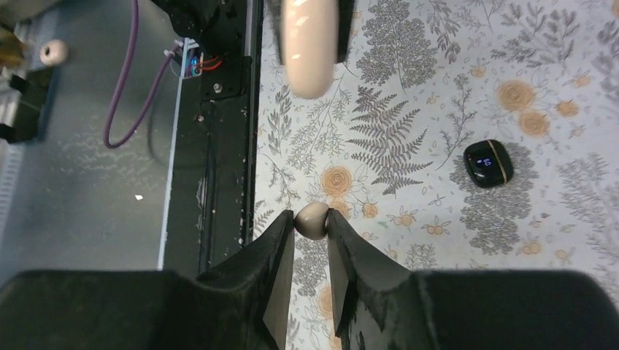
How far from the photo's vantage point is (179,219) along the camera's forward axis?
17.84 inches

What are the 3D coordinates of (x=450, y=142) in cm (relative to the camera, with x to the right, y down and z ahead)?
(16.8, -4.4, 38.2)

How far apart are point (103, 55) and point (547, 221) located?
76.1cm

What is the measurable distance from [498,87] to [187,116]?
44.0 centimetres

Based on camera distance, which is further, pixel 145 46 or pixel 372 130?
pixel 145 46

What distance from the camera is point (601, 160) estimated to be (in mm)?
333

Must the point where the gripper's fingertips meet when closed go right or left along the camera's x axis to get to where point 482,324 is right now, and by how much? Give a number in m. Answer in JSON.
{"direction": "right", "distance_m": 0.017}

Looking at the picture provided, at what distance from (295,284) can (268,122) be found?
0.227 meters

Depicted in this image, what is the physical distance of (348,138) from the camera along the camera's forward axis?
1.376 ft

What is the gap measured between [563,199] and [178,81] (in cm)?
56.2

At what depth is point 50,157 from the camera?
565mm

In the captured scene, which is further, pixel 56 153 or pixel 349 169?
pixel 56 153

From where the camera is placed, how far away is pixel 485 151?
34.8 cm

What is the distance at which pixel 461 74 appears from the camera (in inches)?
15.75

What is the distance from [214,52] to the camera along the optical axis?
492mm

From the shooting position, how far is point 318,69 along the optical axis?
13.6cm

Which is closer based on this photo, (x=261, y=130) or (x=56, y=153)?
(x=261, y=130)

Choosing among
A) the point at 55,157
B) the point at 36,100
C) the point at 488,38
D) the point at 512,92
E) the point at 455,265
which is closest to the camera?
the point at 455,265

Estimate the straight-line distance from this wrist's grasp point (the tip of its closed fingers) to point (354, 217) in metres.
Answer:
0.248

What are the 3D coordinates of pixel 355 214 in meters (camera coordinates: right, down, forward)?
(0.053, 0.044, 0.391)

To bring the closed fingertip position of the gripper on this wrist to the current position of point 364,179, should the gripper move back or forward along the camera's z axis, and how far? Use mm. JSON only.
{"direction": "forward", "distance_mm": 249}

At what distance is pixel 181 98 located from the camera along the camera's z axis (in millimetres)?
512

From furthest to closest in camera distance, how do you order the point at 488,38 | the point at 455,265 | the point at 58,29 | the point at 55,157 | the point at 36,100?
the point at 58,29 > the point at 36,100 > the point at 55,157 > the point at 488,38 > the point at 455,265

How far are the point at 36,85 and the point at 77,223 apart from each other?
33.6cm

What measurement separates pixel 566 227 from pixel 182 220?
1.542 ft

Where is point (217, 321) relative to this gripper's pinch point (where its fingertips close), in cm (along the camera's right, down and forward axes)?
(-1.3, 0.3, -10.3)

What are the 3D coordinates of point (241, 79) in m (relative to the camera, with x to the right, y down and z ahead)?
(-0.109, -0.152, 0.484)
